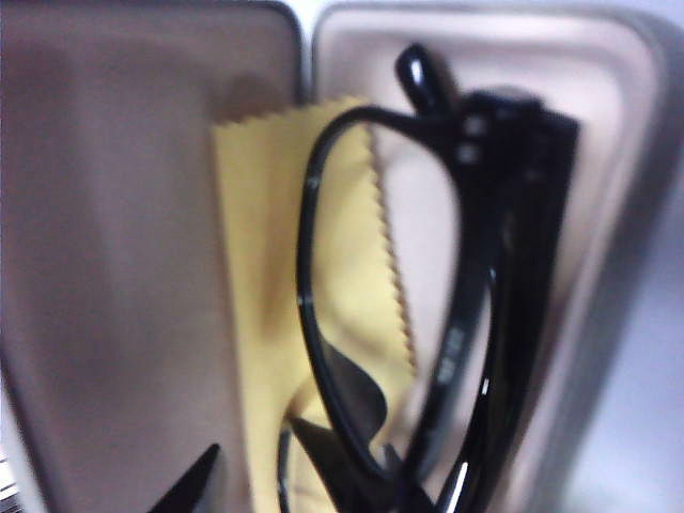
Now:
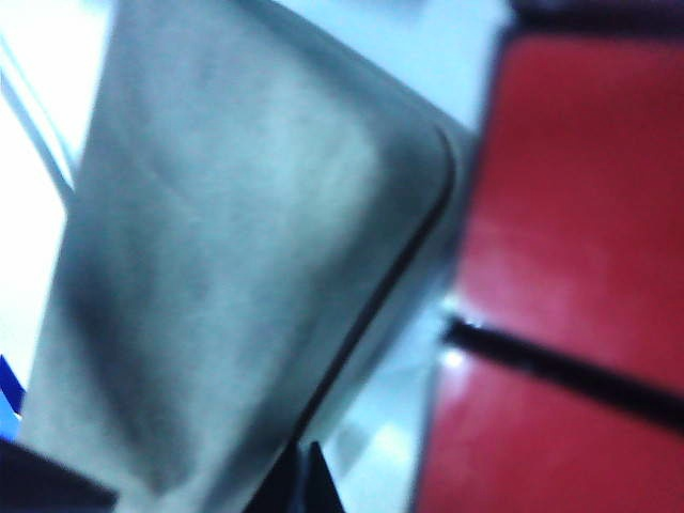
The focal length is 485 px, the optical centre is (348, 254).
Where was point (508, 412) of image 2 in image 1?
out of view
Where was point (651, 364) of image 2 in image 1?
out of view
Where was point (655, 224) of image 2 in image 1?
out of view
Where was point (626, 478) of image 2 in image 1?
out of view
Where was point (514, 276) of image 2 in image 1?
out of view
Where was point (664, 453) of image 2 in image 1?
out of view
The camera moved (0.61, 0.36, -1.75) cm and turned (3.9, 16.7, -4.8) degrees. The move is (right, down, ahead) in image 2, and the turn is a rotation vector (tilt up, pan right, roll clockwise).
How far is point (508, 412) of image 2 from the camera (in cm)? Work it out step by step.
Same point in image 1: out of view, so can't triangulate
Estimated depth ≈ 8.8 cm
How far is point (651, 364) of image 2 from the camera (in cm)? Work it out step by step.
Same point in image 1: out of view, so can't triangulate
Estimated depth ≈ 7.2 cm
